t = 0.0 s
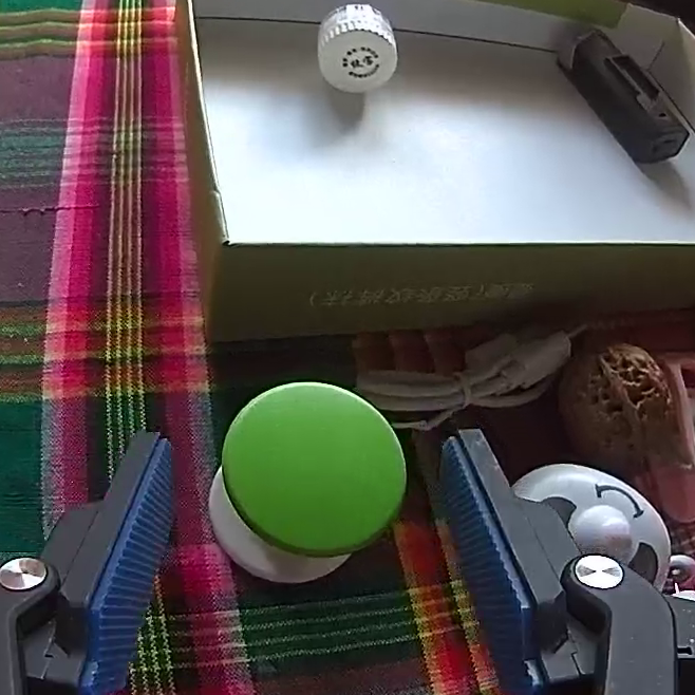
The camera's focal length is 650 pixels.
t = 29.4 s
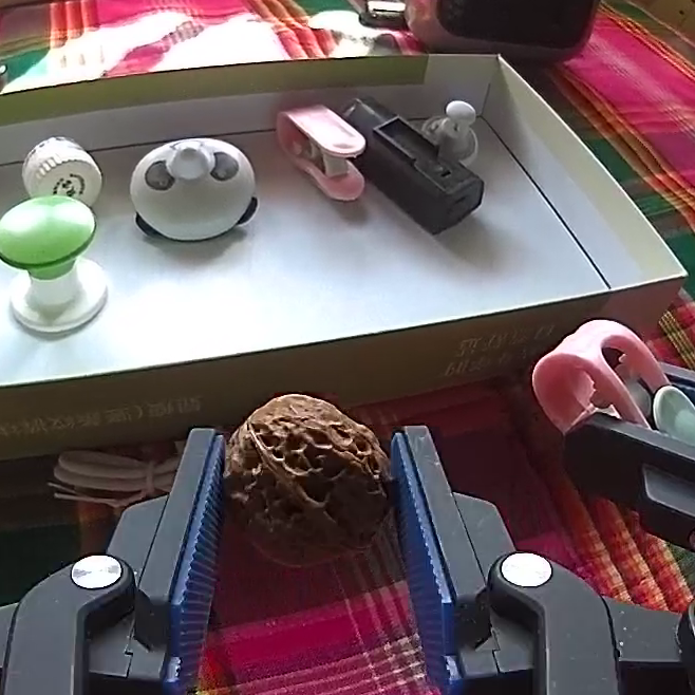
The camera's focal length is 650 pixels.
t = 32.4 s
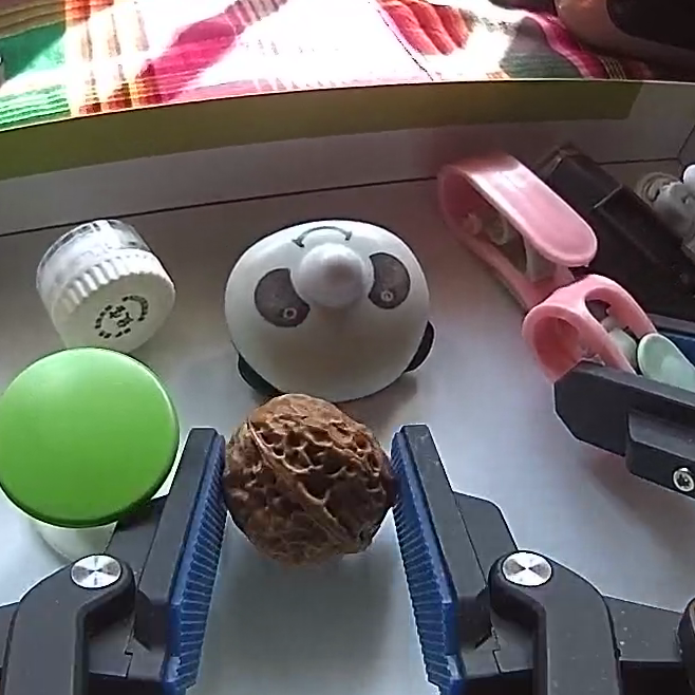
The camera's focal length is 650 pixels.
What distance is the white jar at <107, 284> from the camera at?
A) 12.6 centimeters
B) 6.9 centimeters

A) 12.6 centimeters

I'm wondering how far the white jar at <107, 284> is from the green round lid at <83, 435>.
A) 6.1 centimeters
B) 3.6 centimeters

B) 3.6 centimeters

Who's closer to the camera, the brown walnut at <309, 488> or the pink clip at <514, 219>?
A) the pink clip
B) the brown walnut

B) the brown walnut

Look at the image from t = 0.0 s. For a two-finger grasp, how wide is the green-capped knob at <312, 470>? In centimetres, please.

3.4 centimeters

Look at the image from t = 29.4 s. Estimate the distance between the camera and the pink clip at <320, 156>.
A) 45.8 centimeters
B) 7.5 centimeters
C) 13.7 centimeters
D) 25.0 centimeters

D) 25.0 centimeters

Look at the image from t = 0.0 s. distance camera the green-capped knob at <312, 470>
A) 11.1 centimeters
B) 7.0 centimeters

A) 11.1 centimeters

